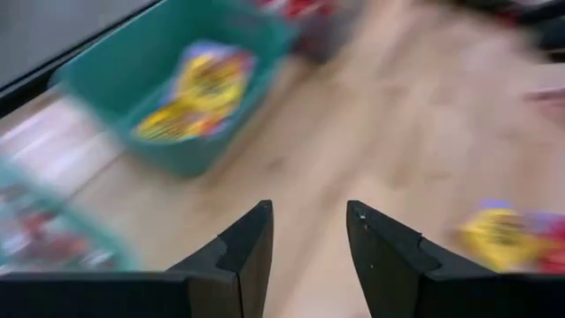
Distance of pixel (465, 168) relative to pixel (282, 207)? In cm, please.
About 21.5 centimetres.
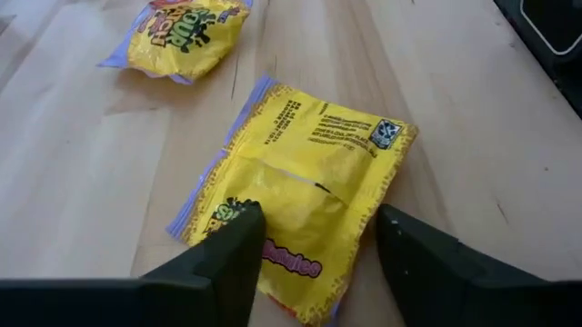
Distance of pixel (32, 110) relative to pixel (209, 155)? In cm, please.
About 12.5 centimetres.
